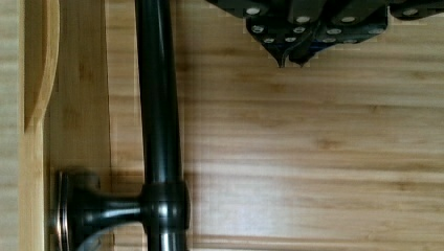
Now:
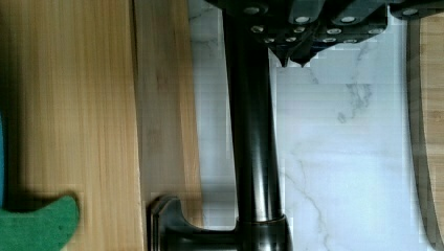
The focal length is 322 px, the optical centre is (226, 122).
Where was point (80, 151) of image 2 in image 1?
out of view
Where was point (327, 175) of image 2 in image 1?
out of view
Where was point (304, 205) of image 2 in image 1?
out of view
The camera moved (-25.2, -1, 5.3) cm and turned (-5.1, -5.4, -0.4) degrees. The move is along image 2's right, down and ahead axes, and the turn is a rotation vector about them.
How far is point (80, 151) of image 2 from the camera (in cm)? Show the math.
Same point in image 1: out of view, so can't triangulate
Depth by eye ≈ 11.3 cm
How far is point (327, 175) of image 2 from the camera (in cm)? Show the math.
Same point in image 1: out of view, so can't triangulate
Depth by eye ≈ 21.7 cm
